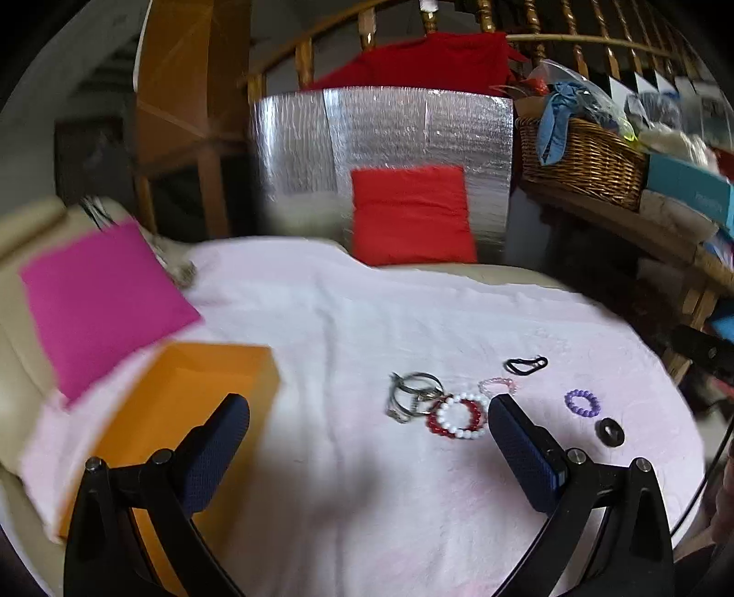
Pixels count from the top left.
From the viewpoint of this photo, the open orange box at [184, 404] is twenty-nine centimetres away.
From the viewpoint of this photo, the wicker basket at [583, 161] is forty-nine centimetres away.
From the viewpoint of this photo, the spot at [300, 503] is twenty-one centimetres away.
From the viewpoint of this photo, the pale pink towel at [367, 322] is forty-six centimetres away.
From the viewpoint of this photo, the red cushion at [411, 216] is eighty-four centimetres away.
